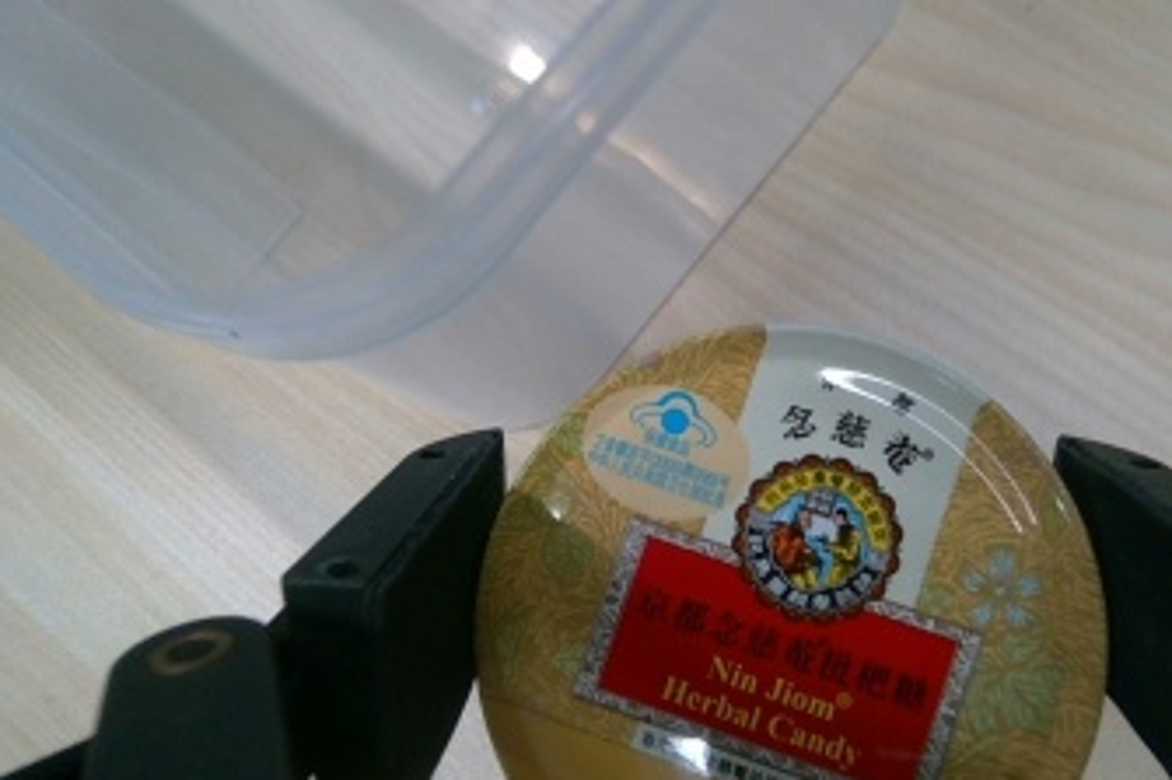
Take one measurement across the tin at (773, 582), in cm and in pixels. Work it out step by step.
True size ≈ 5.8 cm
Endpoints: (484, 582), (1096, 582)
Size in pixels = 1096 − 484 = 612 px
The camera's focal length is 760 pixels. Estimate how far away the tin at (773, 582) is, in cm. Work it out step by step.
Depth = focal length × true size / size in pixels = 760 × 5.8 / 612 = 7.2 cm
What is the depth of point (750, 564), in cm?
7.2
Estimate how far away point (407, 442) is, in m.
0.191
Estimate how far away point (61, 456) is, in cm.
19.5
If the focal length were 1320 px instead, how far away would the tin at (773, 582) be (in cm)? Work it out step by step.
Depth = focal length × true size / size in pixels = 1320 × 5.8 / 612 = 12.5 cm
